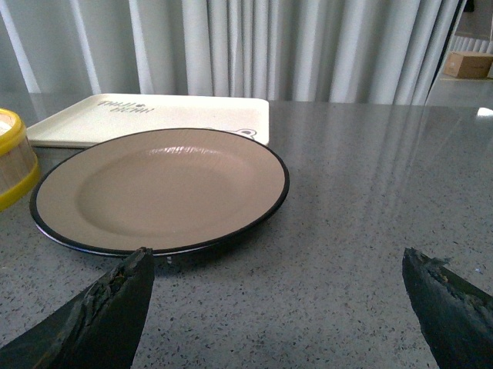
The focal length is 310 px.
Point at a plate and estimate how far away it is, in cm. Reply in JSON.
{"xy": [155, 188], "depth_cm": 32.0}
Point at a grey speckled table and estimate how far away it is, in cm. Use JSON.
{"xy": [370, 191], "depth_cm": 36.1}
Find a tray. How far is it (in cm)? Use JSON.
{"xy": [146, 118], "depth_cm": 57.9}
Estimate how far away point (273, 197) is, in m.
0.257
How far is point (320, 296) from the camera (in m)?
0.225
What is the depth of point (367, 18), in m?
0.616
